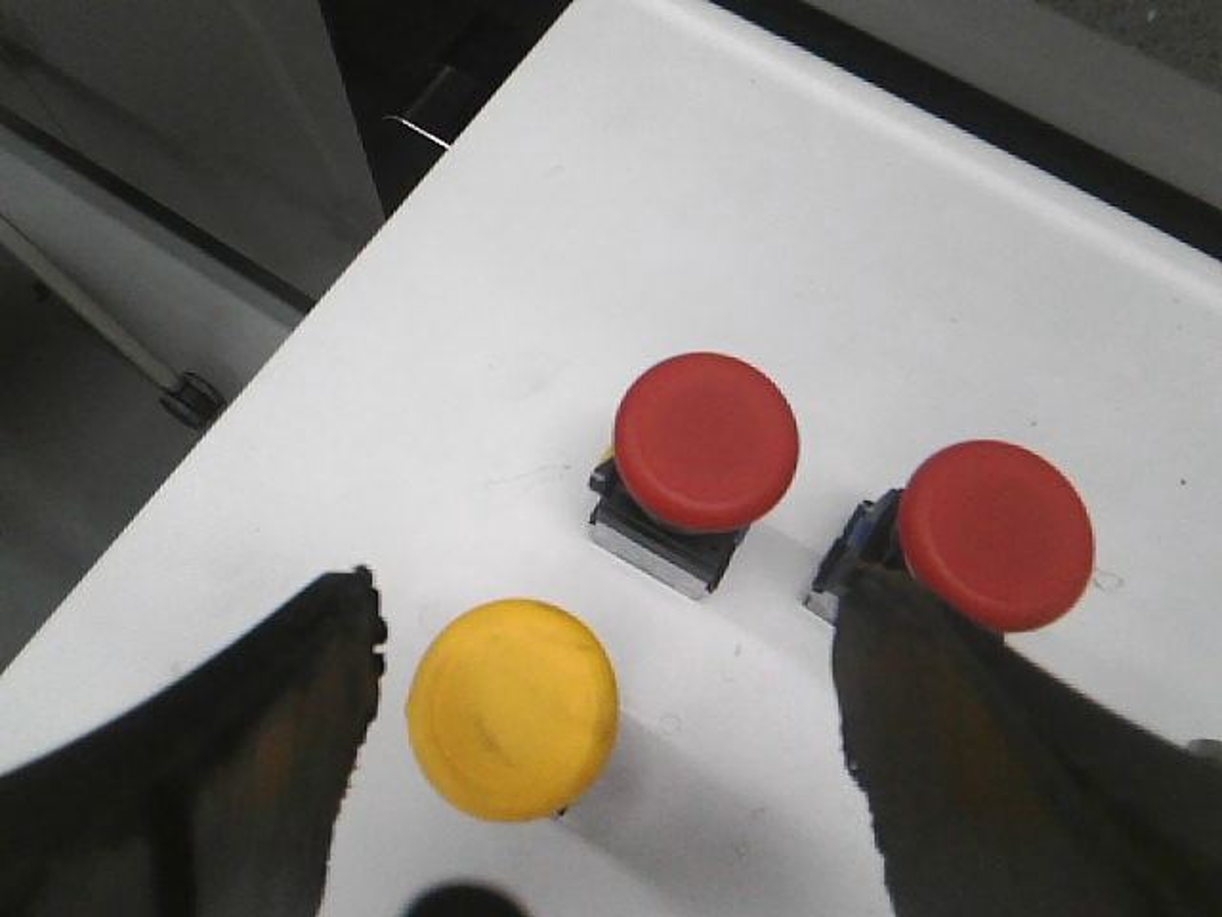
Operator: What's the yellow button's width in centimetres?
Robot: 3.8 centimetres
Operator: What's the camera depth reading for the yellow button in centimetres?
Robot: 16.9 centimetres
